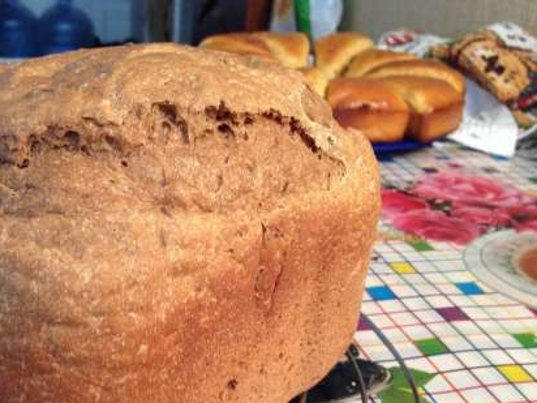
object length the baked pastry @ (265, 46): 110 mm
the plate of pastries @ (364, 82) tip-to-tip length: 249 mm
viewer distance to the baked pastry @ (265, 46): 1023 mm
the plate of pastries @ (364, 82) → the baked pastry @ (265, 46) length: 134 mm
